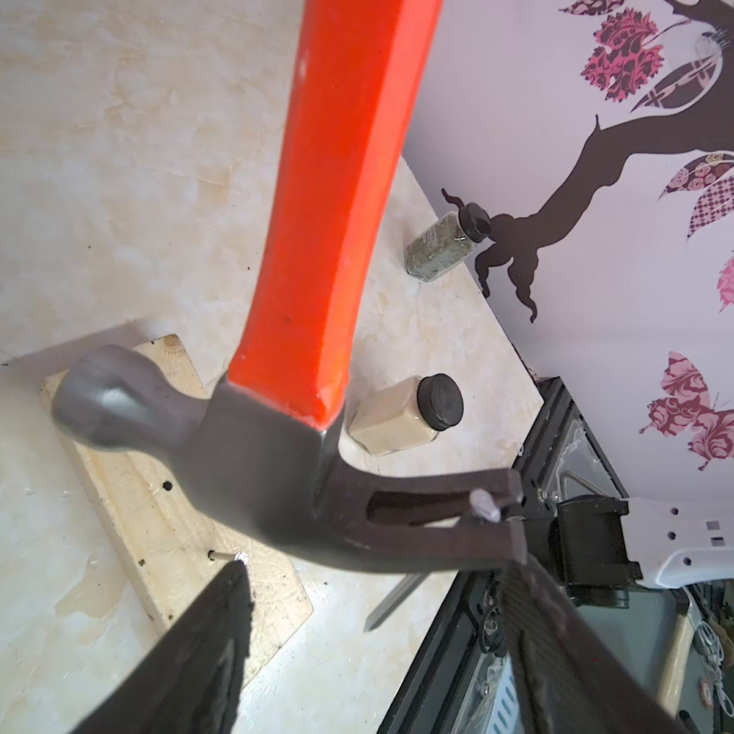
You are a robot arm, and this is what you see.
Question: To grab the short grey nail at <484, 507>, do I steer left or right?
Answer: right

